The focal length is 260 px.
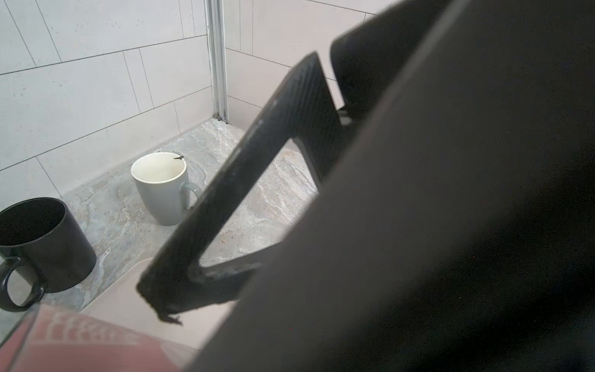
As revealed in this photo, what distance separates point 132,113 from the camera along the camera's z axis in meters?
0.582

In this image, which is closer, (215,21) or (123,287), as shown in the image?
(123,287)

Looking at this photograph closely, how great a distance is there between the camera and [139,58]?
0.560m

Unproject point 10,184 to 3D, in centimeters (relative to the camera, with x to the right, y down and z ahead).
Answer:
(-48.7, -0.3, 42.2)

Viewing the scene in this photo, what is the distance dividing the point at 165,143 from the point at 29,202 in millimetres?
364

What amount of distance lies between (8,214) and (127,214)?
0.156 m

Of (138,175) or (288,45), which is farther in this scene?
(288,45)

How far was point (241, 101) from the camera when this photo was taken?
0.792 meters

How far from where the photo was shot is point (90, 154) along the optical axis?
0.527m

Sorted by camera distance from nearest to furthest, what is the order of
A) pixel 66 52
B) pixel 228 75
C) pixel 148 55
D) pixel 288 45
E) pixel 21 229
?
1. pixel 21 229
2. pixel 66 52
3. pixel 148 55
4. pixel 288 45
5. pixel 228 75

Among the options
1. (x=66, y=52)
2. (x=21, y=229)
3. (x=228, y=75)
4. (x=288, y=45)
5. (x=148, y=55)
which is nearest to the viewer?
(x=21, y=229)

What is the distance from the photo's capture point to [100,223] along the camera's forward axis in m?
0.440

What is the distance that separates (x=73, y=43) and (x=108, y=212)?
0.911ft

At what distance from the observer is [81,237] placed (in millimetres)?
357

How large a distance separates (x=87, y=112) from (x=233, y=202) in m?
0.594

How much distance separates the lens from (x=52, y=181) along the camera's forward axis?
0.476 meters

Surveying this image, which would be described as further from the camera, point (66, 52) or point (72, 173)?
point (72, 173)

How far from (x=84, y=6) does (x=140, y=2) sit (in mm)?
109

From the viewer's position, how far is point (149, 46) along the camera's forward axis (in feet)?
1.882

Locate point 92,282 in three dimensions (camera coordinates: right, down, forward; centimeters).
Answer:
(-30.4, 13.4, 36.2)

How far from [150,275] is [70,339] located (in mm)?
26

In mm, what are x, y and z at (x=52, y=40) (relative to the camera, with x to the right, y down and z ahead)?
(-399, -220, 424)

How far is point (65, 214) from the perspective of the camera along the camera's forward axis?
326 millimetres
